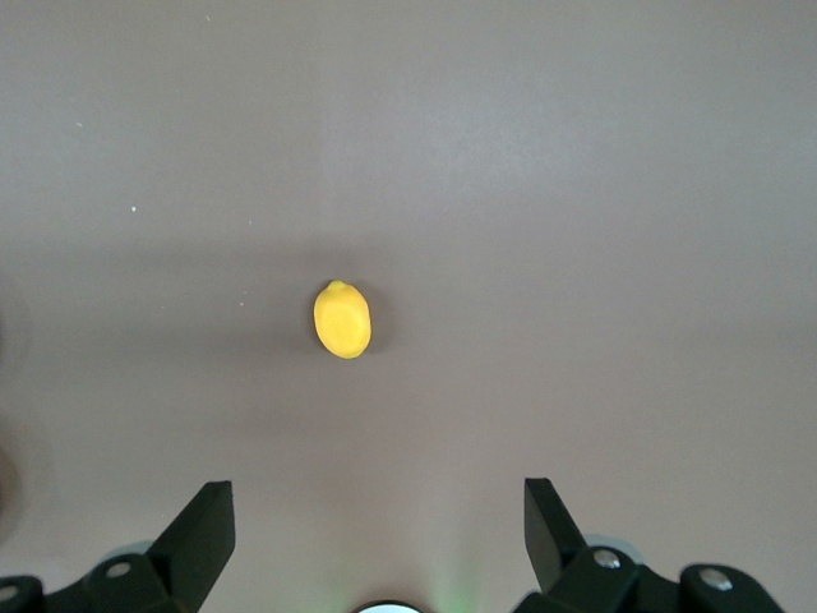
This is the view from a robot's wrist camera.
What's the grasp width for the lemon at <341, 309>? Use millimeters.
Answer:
~61mm
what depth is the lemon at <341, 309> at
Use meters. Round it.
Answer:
~0.54m
